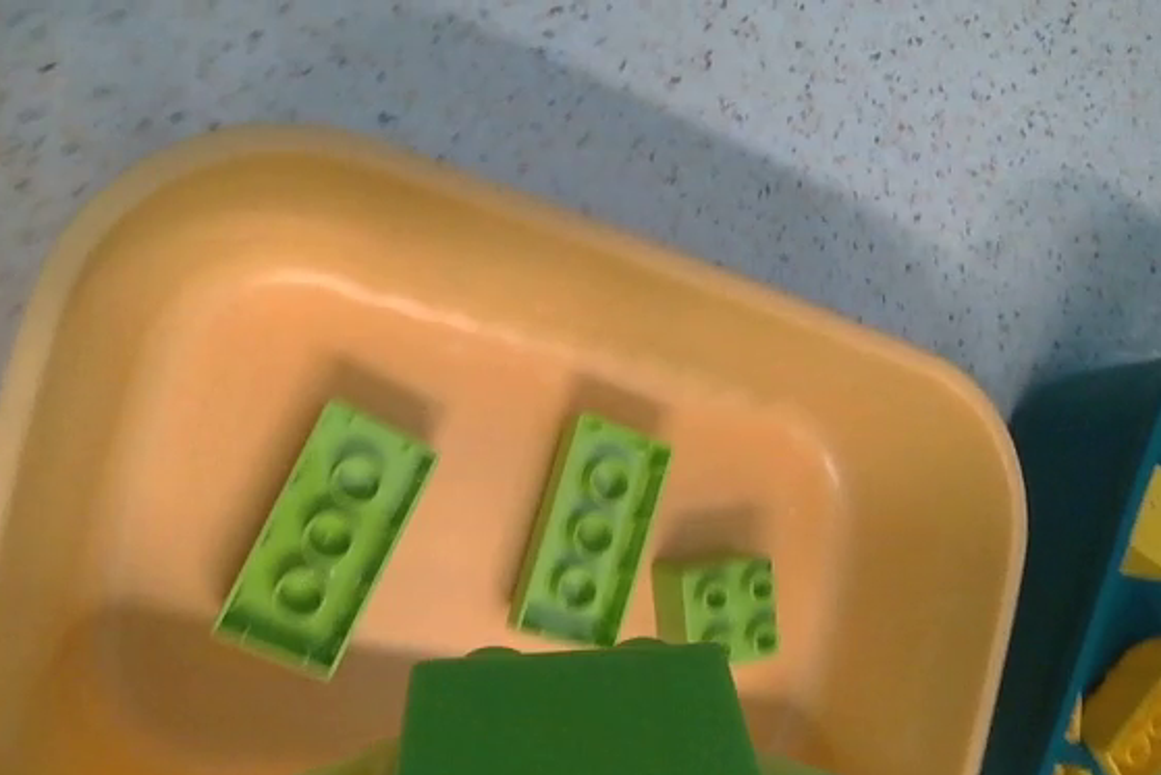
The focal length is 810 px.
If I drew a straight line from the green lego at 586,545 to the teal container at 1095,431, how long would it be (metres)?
0.177
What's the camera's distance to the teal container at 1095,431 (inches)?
10.5
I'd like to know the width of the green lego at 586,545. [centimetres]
3.3
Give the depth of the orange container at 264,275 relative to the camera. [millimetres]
202
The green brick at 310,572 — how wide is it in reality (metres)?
0.031
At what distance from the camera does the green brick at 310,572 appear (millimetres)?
203
